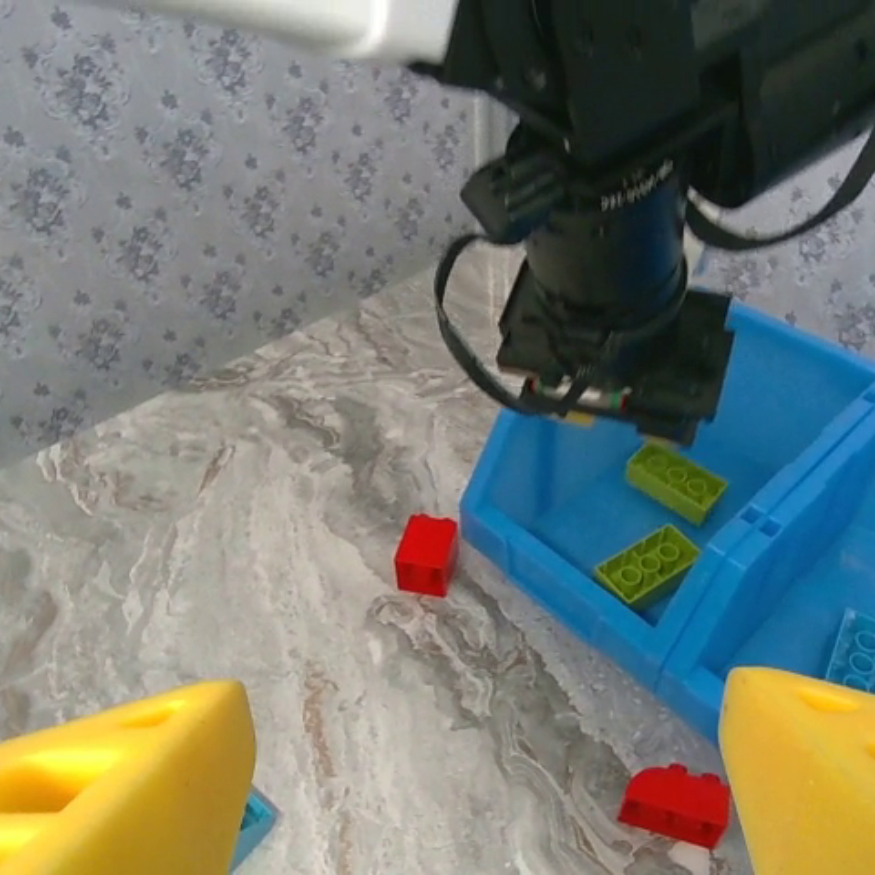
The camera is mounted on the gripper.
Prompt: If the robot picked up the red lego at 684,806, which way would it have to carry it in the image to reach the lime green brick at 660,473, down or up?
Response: up

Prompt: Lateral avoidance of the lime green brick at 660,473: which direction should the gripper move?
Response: left

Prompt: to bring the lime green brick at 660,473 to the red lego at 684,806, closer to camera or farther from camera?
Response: closer

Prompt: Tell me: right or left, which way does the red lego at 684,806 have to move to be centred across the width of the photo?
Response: left

